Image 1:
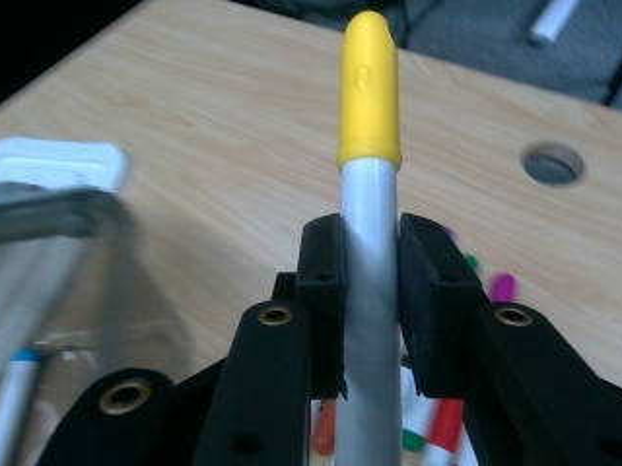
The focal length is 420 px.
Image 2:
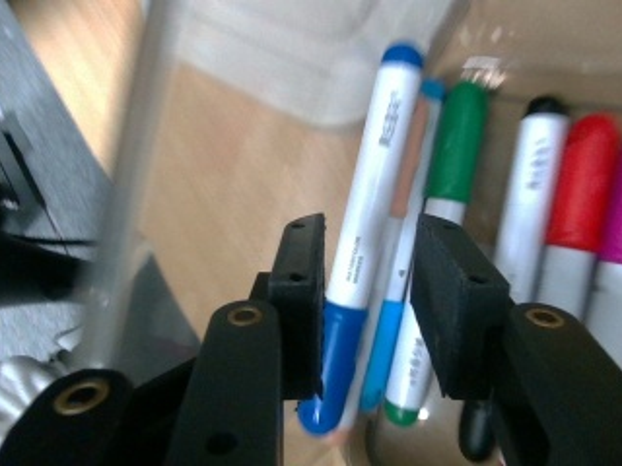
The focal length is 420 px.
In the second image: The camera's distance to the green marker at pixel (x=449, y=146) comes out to 6 in.
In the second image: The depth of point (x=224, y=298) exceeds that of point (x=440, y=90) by 2 in.
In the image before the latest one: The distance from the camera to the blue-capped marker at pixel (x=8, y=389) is 11 in.
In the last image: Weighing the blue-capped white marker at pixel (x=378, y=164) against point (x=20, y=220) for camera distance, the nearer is the blue-capped white marker at pixel (x=378, y=164).
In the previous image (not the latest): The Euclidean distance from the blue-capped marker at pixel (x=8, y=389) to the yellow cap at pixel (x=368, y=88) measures 13 in.
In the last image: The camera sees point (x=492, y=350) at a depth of 3 in.
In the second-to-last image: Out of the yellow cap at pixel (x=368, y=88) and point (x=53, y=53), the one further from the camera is point (x=53, y=53).
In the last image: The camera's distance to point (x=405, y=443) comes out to 7 in.
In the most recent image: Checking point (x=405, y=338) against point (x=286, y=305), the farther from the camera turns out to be point (x=405, y=338).
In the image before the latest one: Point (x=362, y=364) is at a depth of 3 in.
